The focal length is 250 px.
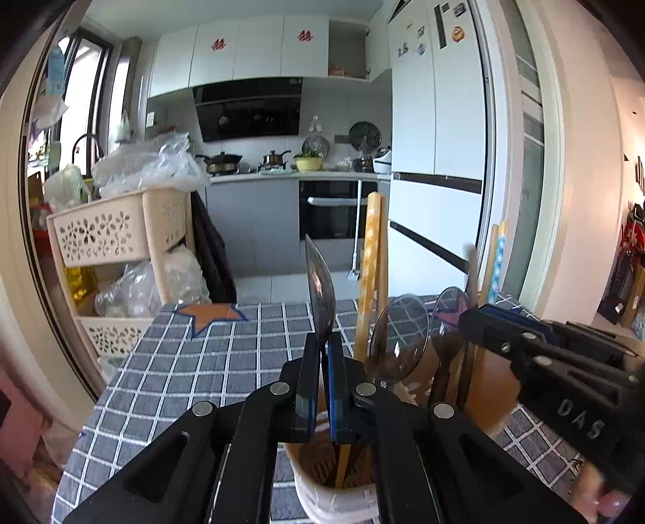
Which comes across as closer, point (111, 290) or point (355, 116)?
point (111, 290)

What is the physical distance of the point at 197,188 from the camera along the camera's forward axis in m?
0.538

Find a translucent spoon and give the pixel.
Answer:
(321, 290)

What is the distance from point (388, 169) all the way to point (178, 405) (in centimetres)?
176.3

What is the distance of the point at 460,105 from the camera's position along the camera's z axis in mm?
631

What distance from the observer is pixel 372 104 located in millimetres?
1964

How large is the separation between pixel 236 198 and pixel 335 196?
71.8 centimetres

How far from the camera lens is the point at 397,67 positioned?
3.202 ft

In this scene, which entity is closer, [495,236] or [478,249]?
[495,236]

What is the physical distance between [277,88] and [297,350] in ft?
6.621

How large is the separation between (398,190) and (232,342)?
1200 millimetres

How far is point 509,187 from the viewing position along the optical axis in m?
0.400

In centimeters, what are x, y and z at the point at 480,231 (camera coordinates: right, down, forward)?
(36.1, -10.3, 49.2)

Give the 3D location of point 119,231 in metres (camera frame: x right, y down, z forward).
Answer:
(-0.439, -0.094, 0.390)

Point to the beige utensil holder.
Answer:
(335, 494)

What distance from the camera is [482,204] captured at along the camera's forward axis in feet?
1.549

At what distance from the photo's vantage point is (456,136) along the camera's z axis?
70.9 centimetres

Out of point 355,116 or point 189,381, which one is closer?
point 189,381

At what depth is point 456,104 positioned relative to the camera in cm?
65.0
